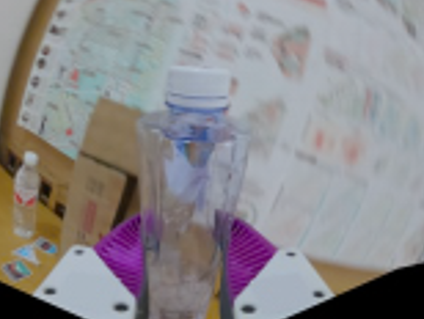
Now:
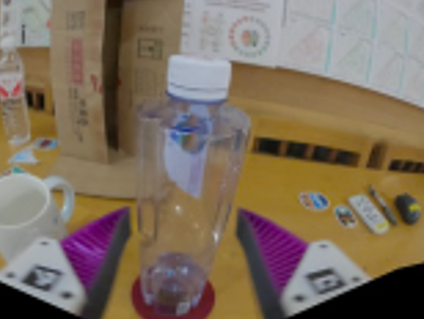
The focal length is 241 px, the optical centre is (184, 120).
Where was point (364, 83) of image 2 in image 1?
[330, 258]
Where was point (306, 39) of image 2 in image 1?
[289, 223]
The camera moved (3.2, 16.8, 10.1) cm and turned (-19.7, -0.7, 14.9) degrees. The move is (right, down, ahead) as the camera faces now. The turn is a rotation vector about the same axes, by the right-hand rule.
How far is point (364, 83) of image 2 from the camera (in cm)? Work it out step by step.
Match in image 1: (330, 258)
Lens distortion: too large to triangulate
Estimated depth ≈ 44.9 cm
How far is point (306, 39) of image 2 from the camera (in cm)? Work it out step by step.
Match in image 1: (289, 223)
Lens distortion: too large to triangulate
Estimated depth ≈ 44.9 cm
